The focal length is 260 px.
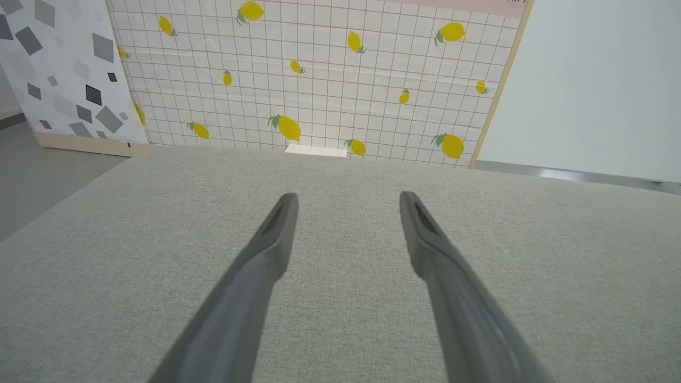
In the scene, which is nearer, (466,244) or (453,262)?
(453,262)

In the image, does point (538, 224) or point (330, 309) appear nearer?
point (330, 309)

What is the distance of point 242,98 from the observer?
0.896m

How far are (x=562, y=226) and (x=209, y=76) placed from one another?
98.5cm

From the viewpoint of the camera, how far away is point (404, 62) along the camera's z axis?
795 mm

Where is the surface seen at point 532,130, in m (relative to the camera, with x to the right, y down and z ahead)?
(0.795, -0.210, 1.042)

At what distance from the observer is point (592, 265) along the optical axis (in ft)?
0.855

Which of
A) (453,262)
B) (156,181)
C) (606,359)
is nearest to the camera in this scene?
(453,262)

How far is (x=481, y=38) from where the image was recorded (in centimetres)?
74.3

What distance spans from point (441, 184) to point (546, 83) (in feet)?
3.038

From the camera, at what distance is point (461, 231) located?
0.292m

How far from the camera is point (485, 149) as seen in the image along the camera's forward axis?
1.099m

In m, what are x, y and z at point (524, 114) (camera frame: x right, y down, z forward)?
(0.740, -0.265, 1.014)

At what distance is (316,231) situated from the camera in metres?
0.277

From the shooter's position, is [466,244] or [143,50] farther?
[143,50]

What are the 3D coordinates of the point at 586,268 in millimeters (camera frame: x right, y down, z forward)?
(256, 90, 256)

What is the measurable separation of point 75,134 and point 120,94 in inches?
13.31

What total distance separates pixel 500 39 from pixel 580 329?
2.646ft

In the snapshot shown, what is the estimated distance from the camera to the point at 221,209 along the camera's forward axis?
0.990 ft

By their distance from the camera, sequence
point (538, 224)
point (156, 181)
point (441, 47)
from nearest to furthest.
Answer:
point (538, 224) → point (156, 181) → point (441, 47)

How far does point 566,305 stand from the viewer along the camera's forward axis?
0.219 metres

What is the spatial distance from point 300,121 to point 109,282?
0.770 m

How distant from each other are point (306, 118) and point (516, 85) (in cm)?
79.6
